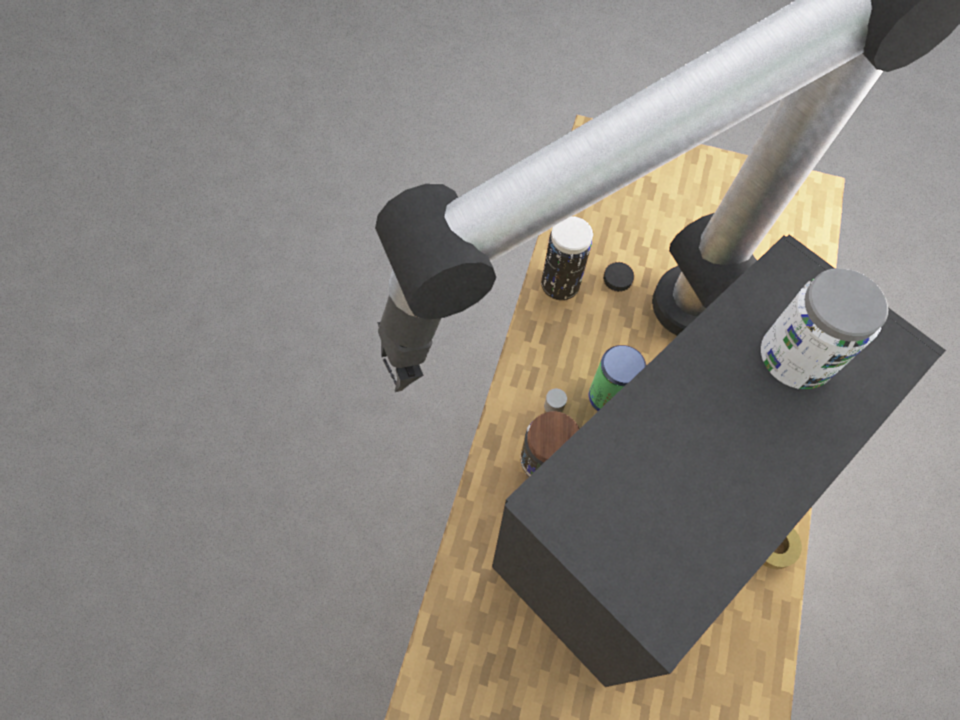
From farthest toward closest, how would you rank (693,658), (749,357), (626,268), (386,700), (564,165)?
1. (386,700)
2. (626,268)
3. (693,658)
4. (749,357)
5. (564,165)

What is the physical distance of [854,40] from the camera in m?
0.70

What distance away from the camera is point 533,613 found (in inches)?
40.39

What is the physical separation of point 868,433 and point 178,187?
6.460 feet

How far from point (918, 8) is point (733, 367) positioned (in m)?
0.38

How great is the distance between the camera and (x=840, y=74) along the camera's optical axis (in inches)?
30.23

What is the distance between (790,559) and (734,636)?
0.14 metres

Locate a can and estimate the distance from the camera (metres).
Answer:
(614,373), 1.054 metres

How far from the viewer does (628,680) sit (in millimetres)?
842

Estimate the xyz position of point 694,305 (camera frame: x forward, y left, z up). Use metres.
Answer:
(1.174, -0.340, 0.086)

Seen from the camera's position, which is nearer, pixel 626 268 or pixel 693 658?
pixel 693 658

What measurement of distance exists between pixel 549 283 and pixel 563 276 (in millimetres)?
42

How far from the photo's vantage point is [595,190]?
755mm

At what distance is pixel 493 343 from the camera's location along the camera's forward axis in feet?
6.43

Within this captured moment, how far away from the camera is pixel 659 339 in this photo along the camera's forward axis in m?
1.22

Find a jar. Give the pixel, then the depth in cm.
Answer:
(566, 258), 112.7 cm

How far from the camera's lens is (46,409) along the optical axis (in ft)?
6.07

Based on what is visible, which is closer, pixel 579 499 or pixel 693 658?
pixel 579 499

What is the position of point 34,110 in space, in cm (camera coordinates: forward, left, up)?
(227.0, 136.6, 76.5)
